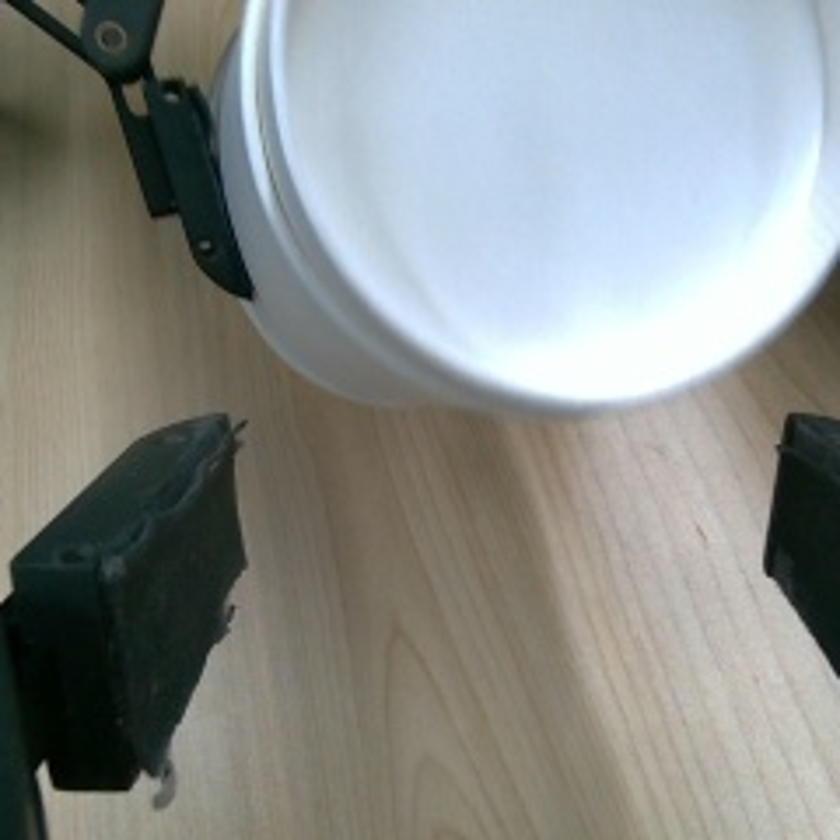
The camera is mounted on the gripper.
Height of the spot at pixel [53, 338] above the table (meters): 0.000
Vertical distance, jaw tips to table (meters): 0.086
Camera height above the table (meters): 0.187
